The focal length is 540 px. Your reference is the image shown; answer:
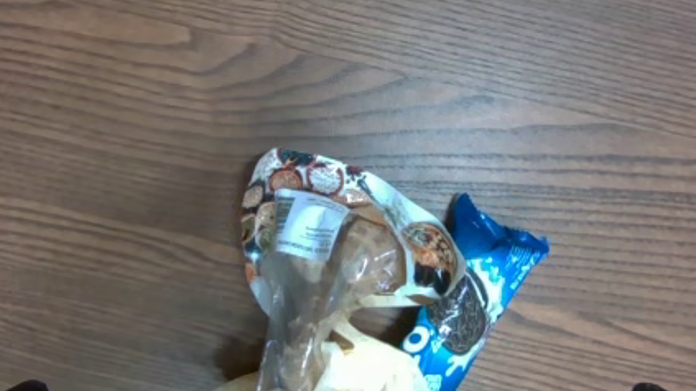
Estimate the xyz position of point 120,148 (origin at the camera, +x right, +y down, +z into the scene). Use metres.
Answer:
(-0.137, -0.028, 0.319)

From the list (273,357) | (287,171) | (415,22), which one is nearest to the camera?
(273,357)

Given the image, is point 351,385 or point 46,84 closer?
point 351,385

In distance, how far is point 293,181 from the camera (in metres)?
0.296

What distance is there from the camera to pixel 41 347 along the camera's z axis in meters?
0.320

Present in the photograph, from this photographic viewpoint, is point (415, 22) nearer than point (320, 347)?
No

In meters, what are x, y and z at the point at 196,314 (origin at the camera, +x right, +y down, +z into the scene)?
(-0.094, 0.074, 0.324)

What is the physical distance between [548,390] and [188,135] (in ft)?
0.905

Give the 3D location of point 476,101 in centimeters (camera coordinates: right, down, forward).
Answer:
(7.7, -5.7, 33.0)

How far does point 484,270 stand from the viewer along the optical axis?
297 mm

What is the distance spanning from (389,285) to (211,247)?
11.3 cm

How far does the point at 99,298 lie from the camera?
32.1 centimetres

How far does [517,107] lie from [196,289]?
0.225 meters

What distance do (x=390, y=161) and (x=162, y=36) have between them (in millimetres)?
155

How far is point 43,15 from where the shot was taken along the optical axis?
0.315m

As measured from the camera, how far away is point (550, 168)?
0.333m

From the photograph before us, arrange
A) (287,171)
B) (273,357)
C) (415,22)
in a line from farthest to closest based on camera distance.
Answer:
(415,22)
(287,171)
(273,357)

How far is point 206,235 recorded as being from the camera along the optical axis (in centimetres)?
32.3

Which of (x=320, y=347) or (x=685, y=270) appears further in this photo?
(x=685, y=270)

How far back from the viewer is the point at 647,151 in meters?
0.336

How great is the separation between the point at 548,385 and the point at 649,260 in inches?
3.96

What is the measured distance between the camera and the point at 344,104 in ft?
1.069

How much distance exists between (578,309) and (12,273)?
353 mm
